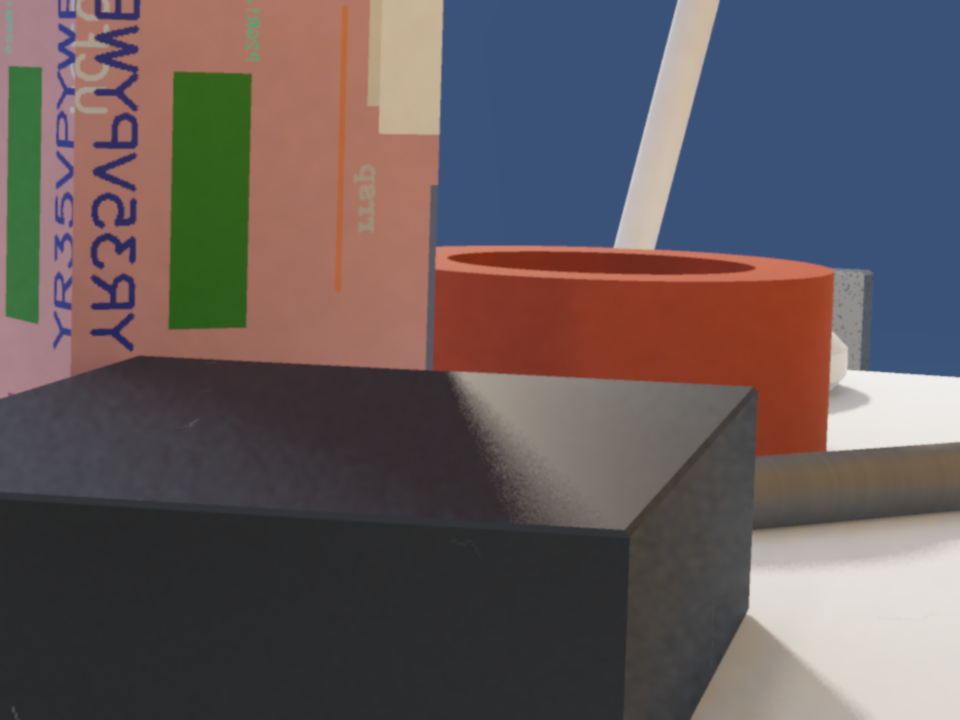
the surface at column 493, row 466/the surface at column 783, row 486 closer to camera: The surface at column 493, row 466
camera range gap the surface at column 783, row 418 over the surface at column 454, row 669: 31.6 cm
closer to camera (the surface at column 115, row 679 vs the surface at column 915, row 469): The surface at column 115, row 679
the surface at column 643, row 427 range from camera: 43.9 cm
